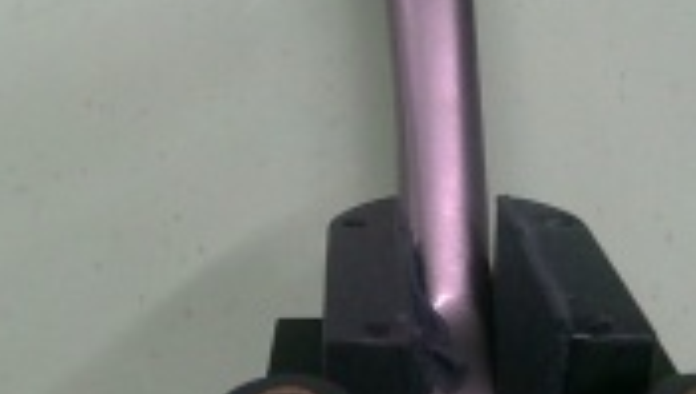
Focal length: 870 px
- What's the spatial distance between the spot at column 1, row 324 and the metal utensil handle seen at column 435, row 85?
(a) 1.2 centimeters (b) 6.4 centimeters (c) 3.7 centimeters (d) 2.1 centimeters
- (b) 6.4 centimeters
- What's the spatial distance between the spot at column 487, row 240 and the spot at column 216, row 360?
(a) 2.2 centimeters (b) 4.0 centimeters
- (b) 4.0 centimeters
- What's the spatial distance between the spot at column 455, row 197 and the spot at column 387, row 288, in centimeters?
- 2.1 centimeters
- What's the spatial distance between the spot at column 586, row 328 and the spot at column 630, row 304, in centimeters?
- 0.7 centimeters
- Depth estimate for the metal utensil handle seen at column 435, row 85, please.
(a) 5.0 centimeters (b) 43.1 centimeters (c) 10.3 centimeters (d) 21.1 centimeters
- (c) 10.3 centimeters
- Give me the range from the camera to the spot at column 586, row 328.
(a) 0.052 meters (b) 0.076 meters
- (b) 0.076 meters
